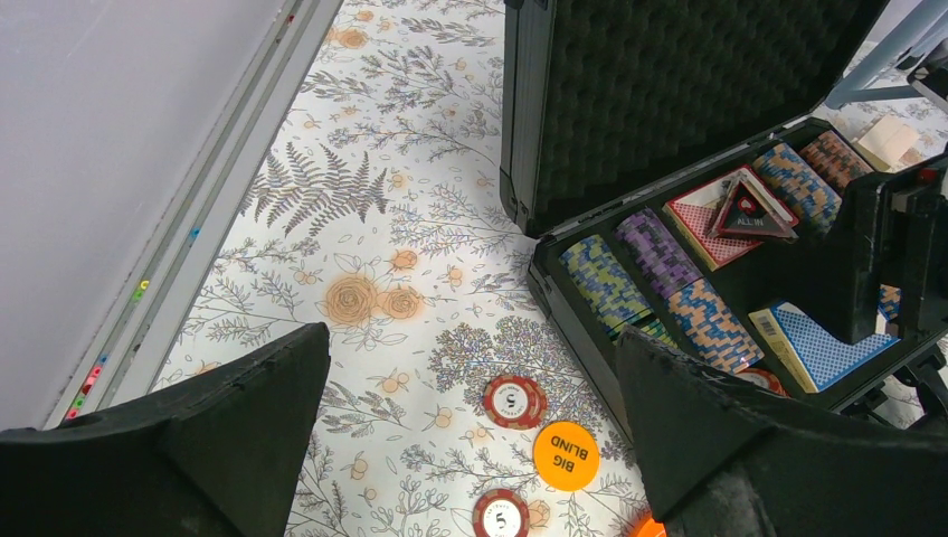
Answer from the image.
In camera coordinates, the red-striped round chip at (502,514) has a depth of 33.5 cm.
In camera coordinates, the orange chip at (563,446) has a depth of 35.5 cm.
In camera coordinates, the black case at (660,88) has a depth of 34.6 cm.
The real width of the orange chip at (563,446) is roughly 4.9 cm.
